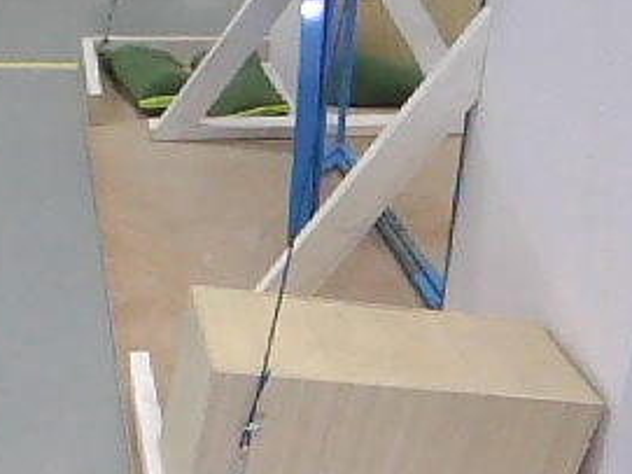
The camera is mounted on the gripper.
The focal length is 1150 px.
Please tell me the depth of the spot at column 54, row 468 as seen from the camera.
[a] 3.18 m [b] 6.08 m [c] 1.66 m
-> c
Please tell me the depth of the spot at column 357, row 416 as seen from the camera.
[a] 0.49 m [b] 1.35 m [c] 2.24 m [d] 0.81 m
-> b
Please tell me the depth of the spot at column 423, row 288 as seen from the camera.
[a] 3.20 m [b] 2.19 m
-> b
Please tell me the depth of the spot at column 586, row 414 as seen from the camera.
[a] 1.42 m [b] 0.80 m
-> a
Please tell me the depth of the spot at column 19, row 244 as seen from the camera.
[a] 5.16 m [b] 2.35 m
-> b
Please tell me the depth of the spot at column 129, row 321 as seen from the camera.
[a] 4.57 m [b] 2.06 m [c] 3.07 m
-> b
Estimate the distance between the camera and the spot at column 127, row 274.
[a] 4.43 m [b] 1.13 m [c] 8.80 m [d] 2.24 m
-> d
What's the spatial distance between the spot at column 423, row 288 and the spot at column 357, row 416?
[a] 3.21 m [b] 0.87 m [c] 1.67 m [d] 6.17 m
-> b
